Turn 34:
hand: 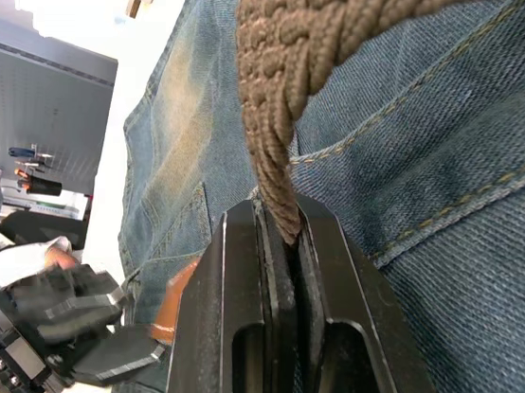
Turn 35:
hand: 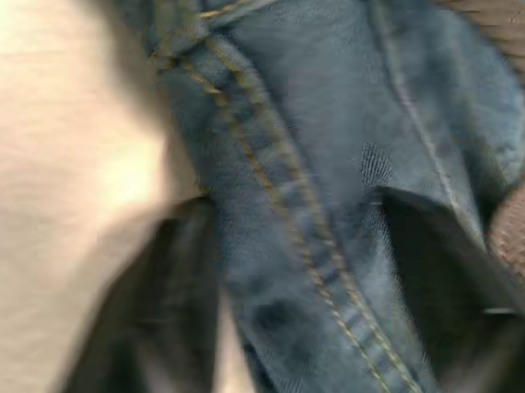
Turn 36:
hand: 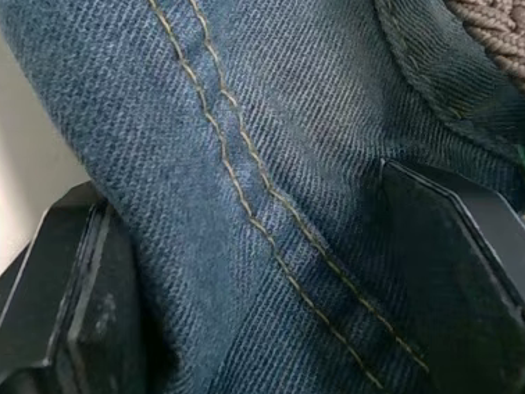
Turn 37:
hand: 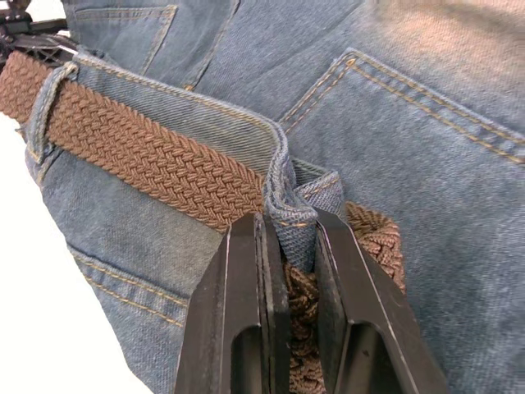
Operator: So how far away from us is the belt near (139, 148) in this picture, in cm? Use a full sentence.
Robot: From the lens, the belt near (139, 148) is about 12.2 centimeters away.
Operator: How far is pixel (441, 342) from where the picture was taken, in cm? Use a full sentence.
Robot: The z-distance from the camera to pixel (441, 342) is 9.7 centimeters.
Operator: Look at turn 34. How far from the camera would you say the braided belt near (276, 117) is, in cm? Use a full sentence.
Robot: Looking through the camera, the braided belt near (276, 117) is about 6.3 centimeters away.
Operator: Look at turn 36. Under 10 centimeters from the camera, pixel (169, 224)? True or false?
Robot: True.
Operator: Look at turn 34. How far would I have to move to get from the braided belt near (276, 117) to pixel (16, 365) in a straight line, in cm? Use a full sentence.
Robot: The distance from the braided belt near (276, 117) to pixel (16, 365) is 17.2 centimeters.
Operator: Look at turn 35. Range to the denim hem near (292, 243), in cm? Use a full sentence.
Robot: The denim hem near (292, 243) is at a depth of 9.9 centimeters.
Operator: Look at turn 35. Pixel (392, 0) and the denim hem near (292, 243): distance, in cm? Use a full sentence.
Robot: The distance of pixel (392, 0) from the denim hem near (292, 243) is about 9.2 centimeters.
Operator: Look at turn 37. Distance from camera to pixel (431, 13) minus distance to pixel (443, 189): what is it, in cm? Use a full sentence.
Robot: Pixel (431, 13) sits deeper in the scene than pixel (443, 189), by 2.6 centimeters.
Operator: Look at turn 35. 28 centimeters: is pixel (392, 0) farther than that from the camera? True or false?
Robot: False.
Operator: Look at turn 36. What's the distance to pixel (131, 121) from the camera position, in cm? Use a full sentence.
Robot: The camera is separated from pixel (131, 121) by 6.4 centimeters.
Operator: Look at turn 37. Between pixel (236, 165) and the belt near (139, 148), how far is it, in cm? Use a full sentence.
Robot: Measured in 3D, the distance from the belt near (139, 148) to pixel (236, 165) is 4.0 centimeters.
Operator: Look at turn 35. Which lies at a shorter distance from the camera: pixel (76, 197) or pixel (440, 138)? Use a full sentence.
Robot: Pixel (76, 197) and pixel (440, 138) differ in depth, and the closer of them is pixel (76, 197).
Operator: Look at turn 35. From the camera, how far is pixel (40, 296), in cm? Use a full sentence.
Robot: Along the camera's viewing axis, pixel (40, 296) is 8.3 centimeters out.
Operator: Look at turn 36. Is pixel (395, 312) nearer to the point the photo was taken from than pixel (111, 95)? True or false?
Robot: False.
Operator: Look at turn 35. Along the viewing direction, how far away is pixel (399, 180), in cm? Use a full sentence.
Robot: From the lens, pixel (399, 180) is about 11.1 centimeters away.
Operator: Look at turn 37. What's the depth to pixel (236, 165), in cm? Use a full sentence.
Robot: Pixel (236, 165) lies at roughly 11.3 centimeters from the camera.
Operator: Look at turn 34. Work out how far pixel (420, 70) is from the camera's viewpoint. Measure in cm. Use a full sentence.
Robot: Looking through the camera, pixel (420, 70) is about 9.5 centimeters away.
